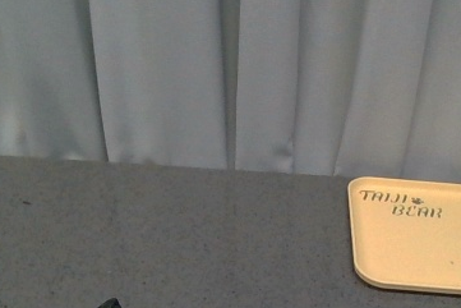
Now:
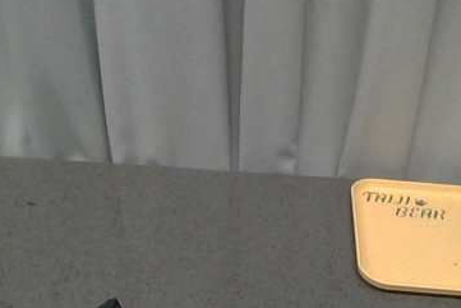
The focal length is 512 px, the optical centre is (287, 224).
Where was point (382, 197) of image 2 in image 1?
[379, 195]
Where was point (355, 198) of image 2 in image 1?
[352, 197]
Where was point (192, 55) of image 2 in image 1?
[187, 53]
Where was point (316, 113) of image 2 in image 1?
[312, 111]
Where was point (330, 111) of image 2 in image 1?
[326, 110]
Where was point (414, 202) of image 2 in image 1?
[411, 200]
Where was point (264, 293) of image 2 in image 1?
[261, 292]
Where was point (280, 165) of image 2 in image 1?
[276, 163]
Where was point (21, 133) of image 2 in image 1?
[16, 132]
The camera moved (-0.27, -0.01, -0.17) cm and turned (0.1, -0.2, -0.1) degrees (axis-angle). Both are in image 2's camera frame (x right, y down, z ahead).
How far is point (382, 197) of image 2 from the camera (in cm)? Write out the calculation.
Match in image 1: (379, 195)
Lens distortion: small
Without the rotation = (379, 195) rotated by (-0.1, 0.2, 0.1) degrees = (381, 196)
Parallax in x = 381 - 382 = -1 px, too small to triangulate
Estimated depth: about 70.3 cm
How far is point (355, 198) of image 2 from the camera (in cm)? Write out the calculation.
Match in image 1: (352, 197)
Lens distortion: small
Without the rotation = (352, 197) rotated by (-0.1, 0.2, 0.1) degrees = (354, 198)
Parallax in x = 354 - 355 = -1 px, too small to triangulate
Estimated depth: about 68.7 cm
